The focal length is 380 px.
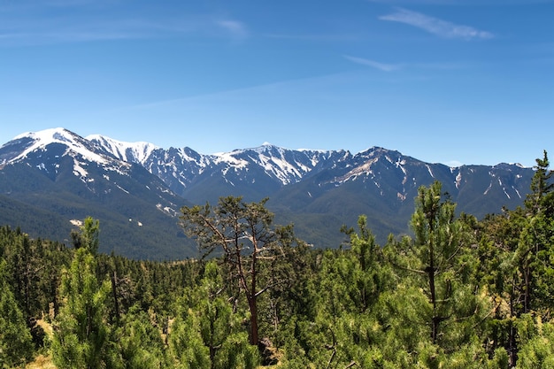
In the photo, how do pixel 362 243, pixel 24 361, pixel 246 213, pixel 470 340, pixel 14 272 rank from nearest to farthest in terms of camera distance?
pixel 470 340, pixel 362 243, pixel 246 213, pixel 24 361, pixel 14 272

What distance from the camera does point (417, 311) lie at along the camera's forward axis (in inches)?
619

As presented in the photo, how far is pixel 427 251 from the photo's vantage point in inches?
606

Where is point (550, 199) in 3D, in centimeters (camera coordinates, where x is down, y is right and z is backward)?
(162, 2954, -4088)

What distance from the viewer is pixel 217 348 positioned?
18281 millimetres

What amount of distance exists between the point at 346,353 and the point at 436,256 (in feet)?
27.0

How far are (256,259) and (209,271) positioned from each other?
11.1 meters

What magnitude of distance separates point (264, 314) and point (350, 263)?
3407 cm

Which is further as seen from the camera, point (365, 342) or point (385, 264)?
point (385, 264)

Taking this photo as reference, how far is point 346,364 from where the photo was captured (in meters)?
20.0

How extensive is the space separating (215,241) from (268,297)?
97.0ft

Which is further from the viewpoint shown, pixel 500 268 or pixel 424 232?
pixel 500 268

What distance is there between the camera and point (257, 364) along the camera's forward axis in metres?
19.1

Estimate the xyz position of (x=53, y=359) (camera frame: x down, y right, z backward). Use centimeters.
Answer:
(724, -924, -1566)

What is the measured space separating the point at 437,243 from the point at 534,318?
633 inches

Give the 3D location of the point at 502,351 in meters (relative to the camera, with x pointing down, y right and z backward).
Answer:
(7.62, 10.26, -17.27)

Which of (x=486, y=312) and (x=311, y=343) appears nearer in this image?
(x=486, y=312)

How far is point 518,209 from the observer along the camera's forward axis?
6262 centimetres

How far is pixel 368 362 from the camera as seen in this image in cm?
1433

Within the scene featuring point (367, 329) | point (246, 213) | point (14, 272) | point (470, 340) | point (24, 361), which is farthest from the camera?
point (14, 272)

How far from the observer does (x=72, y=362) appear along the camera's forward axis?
16.0 meters

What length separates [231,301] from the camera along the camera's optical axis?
102ft

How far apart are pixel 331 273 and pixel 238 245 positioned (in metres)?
15.3
